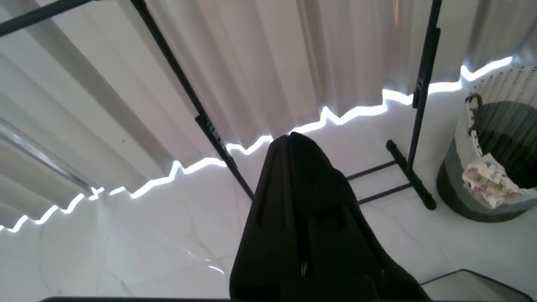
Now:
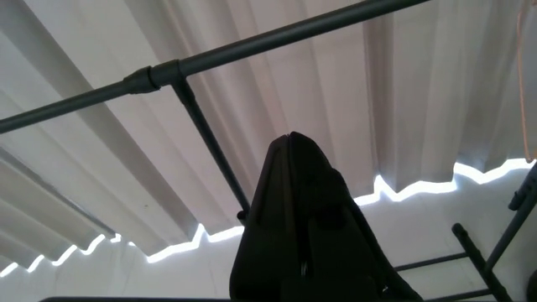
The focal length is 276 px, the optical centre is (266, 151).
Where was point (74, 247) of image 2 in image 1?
[55, 207]
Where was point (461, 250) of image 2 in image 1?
[392, 159]
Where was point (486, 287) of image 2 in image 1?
[408, 182]
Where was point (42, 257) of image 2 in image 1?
[25, 217]
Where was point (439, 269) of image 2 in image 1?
[375, 176]
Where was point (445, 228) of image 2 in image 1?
[379, 144]
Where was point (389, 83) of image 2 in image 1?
[319, 15]
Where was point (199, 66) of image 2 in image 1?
out of view
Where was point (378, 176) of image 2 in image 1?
[325, 107]
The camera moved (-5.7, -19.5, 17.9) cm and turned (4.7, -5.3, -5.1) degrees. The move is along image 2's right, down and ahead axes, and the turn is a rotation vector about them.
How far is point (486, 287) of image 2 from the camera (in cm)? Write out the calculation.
In image 1: (408, 182)
Lens distortion: small
Corrected for the turn = (408, 182) rotated by (-4.7, 5.3, 5.1) degrees = (440, 222)
Shift in y = 222 - 287 = -65 px
Pixels from centre = 222 - 151 = 71 px
Depth = (focal length × move down - pixels from centre × move ahead) / shift = (276 × (-19.5) - 71 × 17.9) / (-65) = (-5382 - 1270.9) / (-65) = -6652.9 / (-65) = 102.4 cm
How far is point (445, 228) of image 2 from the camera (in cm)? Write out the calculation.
In image 1: (379, 144)
Lens distortion: small
Corrected for the turn = (379, 144) rotated by (-4.7, 5.3, 5.1) degrees = (410, 179)
Shift in y = 179 - 228 = -49 px
Pixels from centre = 179 - 151 = 28 px
Depth = (focal length × move down - pixels from centre × move ahead) / shift = (276 × (-19.5) - 28 × 17.9) / (-49) = (-5382 - 501.2) / (-49) = -5883.2 / (-49) = 120.1 cm
